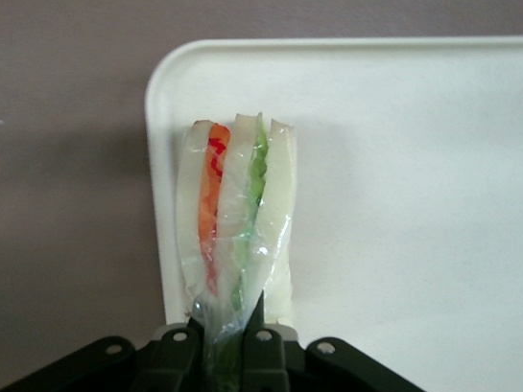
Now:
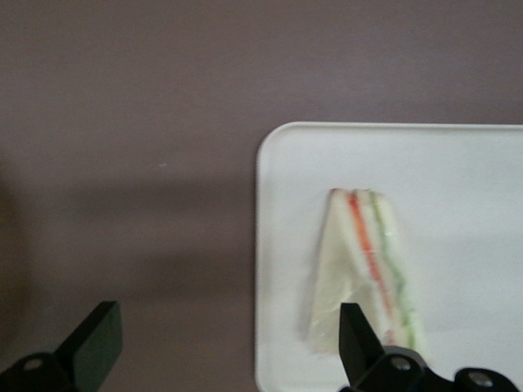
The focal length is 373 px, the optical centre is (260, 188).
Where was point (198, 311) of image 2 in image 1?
[92, 335]
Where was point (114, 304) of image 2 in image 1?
on the gripper
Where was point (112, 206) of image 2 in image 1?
out of view
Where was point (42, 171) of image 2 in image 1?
out of view
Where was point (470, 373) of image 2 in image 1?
on the gripper
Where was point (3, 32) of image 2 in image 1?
out of view
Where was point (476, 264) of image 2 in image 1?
[492, 255]
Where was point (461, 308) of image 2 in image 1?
[467, 316]
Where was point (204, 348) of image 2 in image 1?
hidden
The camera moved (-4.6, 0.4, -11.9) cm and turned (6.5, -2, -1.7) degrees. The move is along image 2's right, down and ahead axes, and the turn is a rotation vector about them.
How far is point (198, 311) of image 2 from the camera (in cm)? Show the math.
In image 1: (92, 335)
Lens distortion: small
Corrected for the turn = (92, 335) rotated by (-6.5, 2, 1.7) degrees = (94, 378)
Parallax in x = 94 − 198 = -104 px
Pixels from centre = 94 − 260 = -166 px
Depth = (focal length × move right − pixels from centre × move ahead) / parallax = (373 × (-4.6) − (-166) × (-11.9)) / (-104) = (-1715.8 − 1975.4) / (-104) = -3691.2 / (-104) = 35.5 cm
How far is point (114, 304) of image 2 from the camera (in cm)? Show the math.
In image 1: it moves with the camera, so can't triangulate
Estimated depth ≈ 14.5 cm
